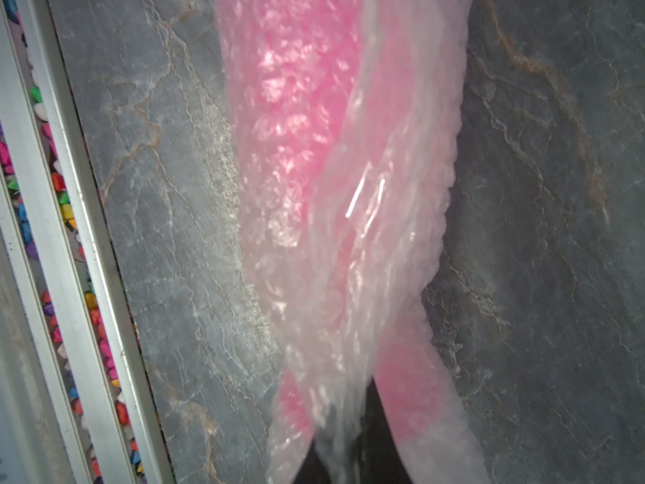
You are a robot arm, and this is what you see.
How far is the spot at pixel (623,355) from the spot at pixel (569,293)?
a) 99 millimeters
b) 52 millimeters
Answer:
b
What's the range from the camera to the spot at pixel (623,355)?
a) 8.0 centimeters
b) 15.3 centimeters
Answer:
b
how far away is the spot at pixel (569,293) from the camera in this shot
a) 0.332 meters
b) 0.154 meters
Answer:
b
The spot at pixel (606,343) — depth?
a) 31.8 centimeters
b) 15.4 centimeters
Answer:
b
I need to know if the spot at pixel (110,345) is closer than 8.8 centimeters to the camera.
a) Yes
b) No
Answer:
b
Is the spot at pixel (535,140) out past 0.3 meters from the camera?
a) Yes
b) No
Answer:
b
